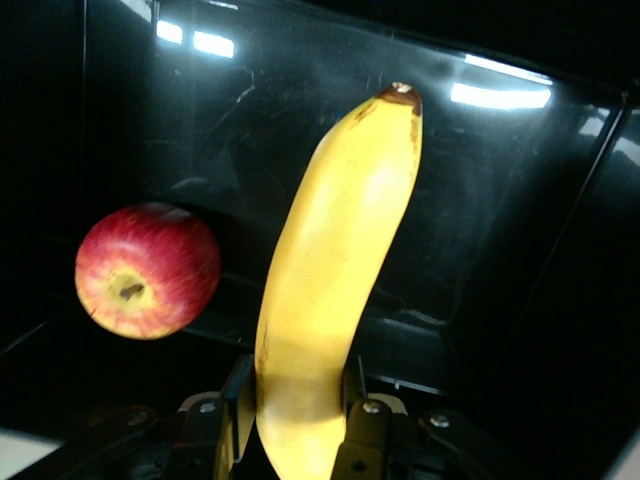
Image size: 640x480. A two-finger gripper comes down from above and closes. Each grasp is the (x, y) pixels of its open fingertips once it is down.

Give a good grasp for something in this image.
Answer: [[98, 200], [213, 318]]

